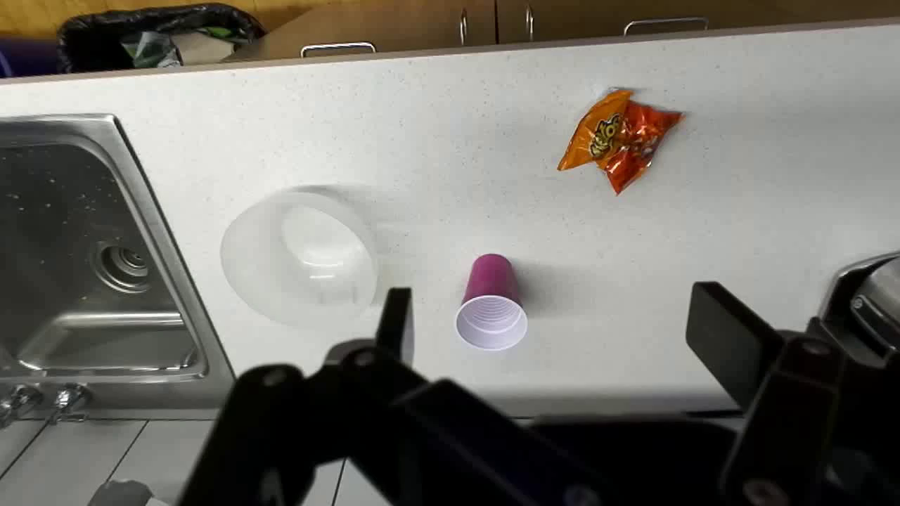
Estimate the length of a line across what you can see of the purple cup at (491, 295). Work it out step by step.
True span ~ 13.2 cm
Edge pixels: (491, 254), (491, 350)
Apparent span = 350 - 254 = 96 px
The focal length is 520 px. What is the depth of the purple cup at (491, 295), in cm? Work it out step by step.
Depth = focal length * true span / apparent span = 520 * 13.2 / 96 = 71.5 cm
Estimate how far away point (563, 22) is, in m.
1.104
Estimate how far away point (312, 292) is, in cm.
75.7
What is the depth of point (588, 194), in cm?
65.8
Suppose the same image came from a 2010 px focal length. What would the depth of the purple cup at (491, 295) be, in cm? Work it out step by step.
Depth = focal length * true span / apparent span = 2010 * 13.2 / 96 = 276.4 cm
